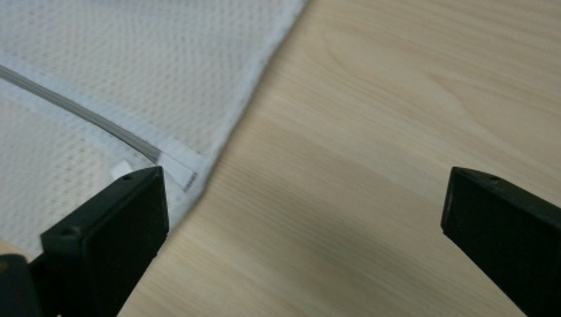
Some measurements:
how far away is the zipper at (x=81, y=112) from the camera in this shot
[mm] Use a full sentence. The zipper at (x=81, y=112) sits 188 millimeters from the camera.
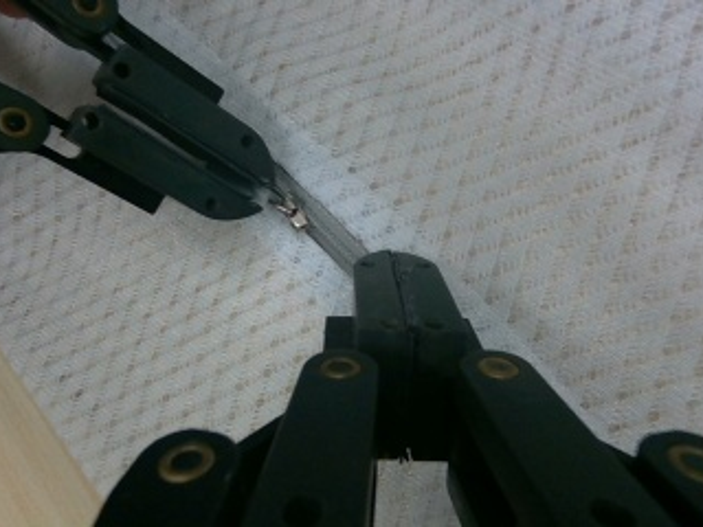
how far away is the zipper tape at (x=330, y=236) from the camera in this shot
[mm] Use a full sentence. The zipper tape at (x=330, y=236) sits 115 millimeters from the camera.
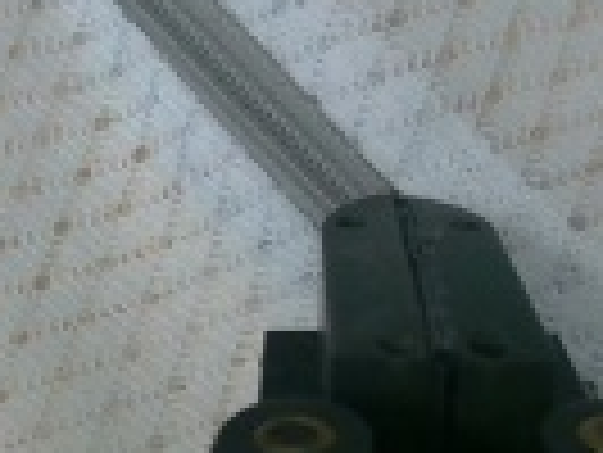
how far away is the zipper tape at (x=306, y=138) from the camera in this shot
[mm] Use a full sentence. The zipper tape at (x=306, y=138) sits 106 millimeters from the camera.
